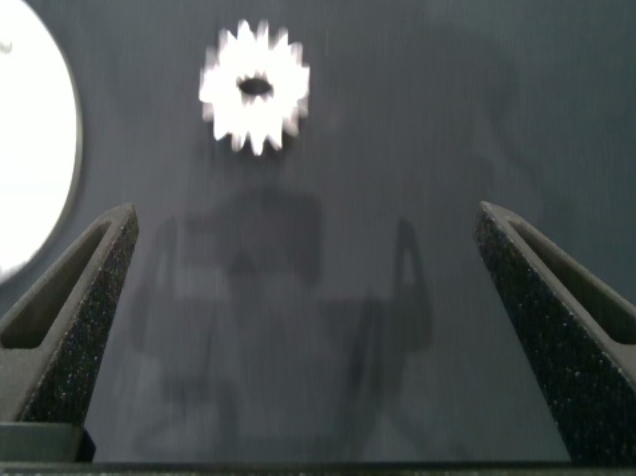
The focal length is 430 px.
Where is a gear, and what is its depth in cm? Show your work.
Location: (240, 107)
Opposite edges: (202, 81), (306, 94)
Apparent size = sqrt((306 - 202)**2 + (94 - 81)**2) = 105 px
Real size ~ 4.2 cm
Distance = focal length * real size / apparent size = 430 * 4.2 / 105 = 17.2 cm
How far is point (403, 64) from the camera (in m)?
0.187
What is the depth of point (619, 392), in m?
0.071
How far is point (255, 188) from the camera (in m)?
0.190
